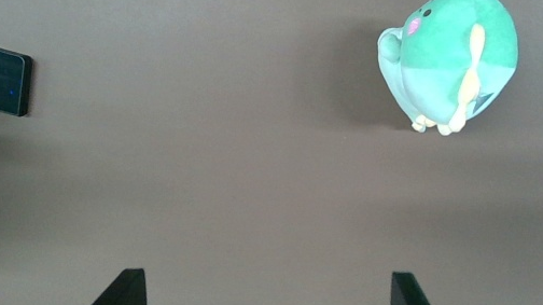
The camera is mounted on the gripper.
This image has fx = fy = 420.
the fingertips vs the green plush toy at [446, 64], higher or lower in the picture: lower
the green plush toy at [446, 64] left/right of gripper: right
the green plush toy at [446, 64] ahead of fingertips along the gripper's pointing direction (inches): 8.0
